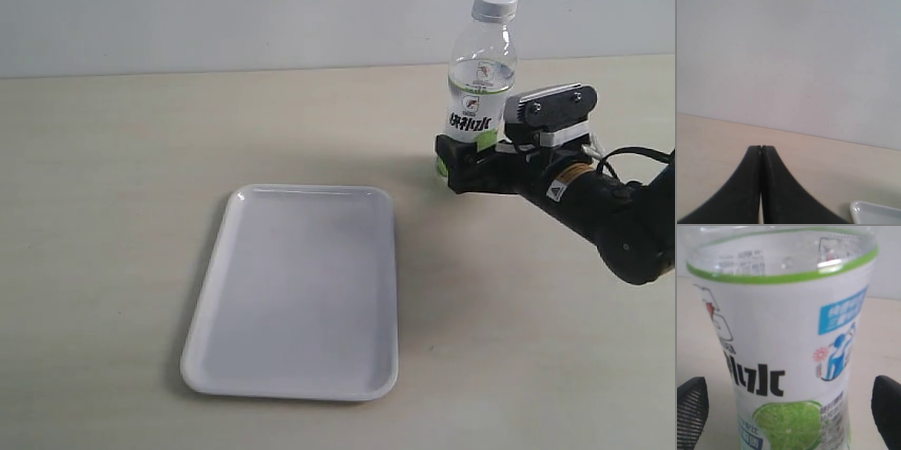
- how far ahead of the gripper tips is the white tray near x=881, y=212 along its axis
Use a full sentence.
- Depth-wise, along the approach, the white tray near x=881, y=212 lies in front of the fingers by 9.5 in.
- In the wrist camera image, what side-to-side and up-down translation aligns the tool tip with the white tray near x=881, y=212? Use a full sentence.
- Centering the claw on the white tray near x=881, y=212 means moving it 9.0 in right and 11.1 in down.
